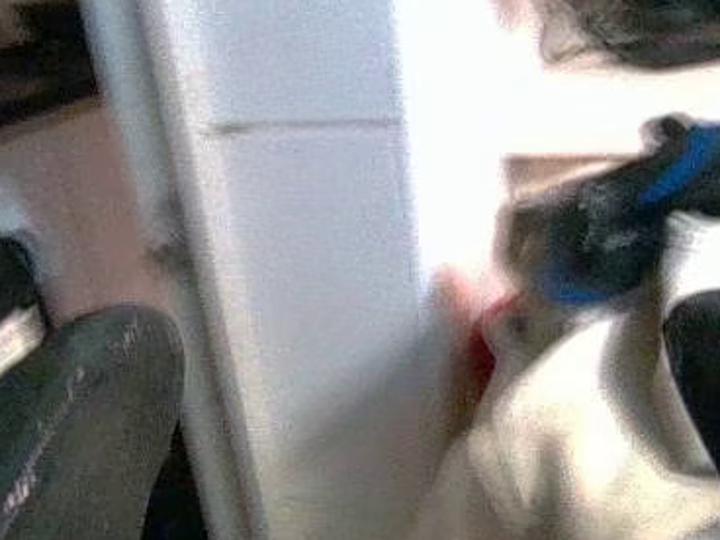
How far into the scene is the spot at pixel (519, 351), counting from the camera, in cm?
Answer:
Maybe 37.3 cm.
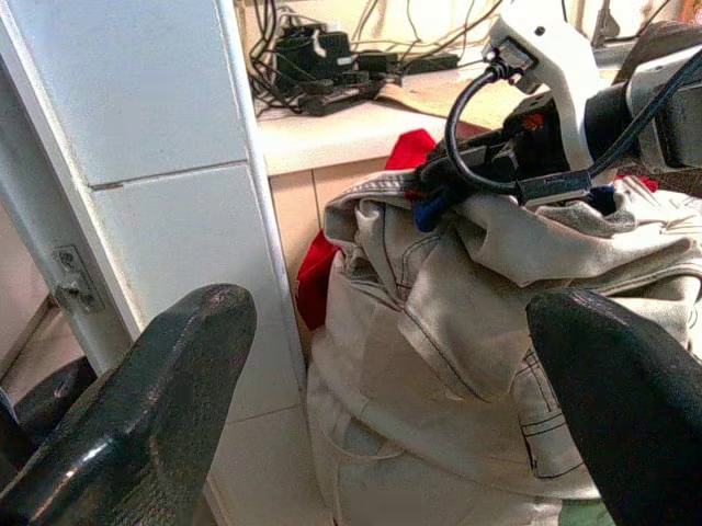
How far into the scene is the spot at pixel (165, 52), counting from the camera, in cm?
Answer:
Maybe 29.8 cm.
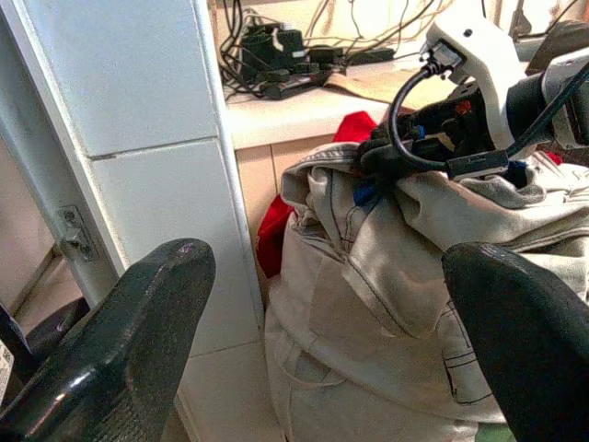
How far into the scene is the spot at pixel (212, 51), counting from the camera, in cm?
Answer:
Maybe 32.2 cm.
